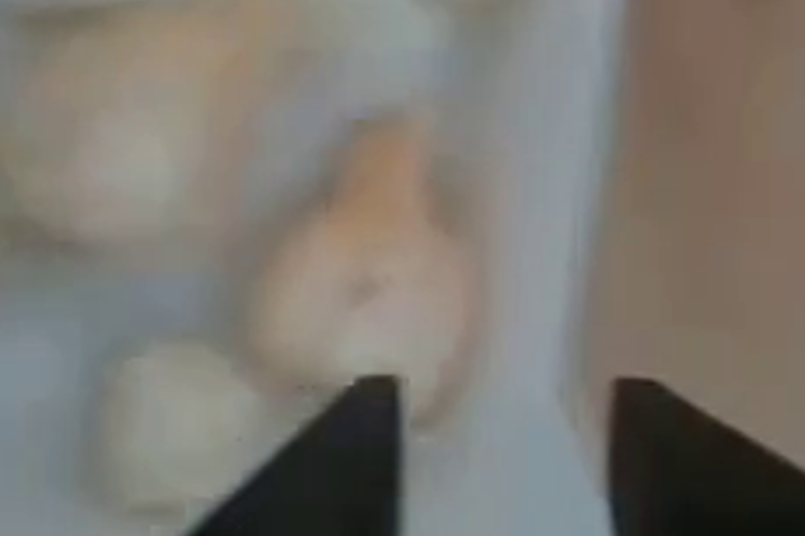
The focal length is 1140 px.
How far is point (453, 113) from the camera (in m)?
0.26
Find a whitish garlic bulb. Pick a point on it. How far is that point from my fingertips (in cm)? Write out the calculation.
Where the fingertips would meet: at (522, 440), depth: about 11.0 cm
Whitish garlic bulb: at (365, 289), depth: about 20.8 cm
Ahead = object depth - fingertip depth = 20.8 - 11.0 = 9.8 cm
Right of the fingertips: about -1.9 cm
Down from the fingertips: about -1.1 cm
Distance = sqrt(ahead^2 + right^2 + down^2) = sqrt(9.8^2 + (-1.9)^2 + (-1.1)^2) = 10.0 cm
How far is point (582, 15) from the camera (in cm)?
27.6
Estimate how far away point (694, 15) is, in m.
0.29
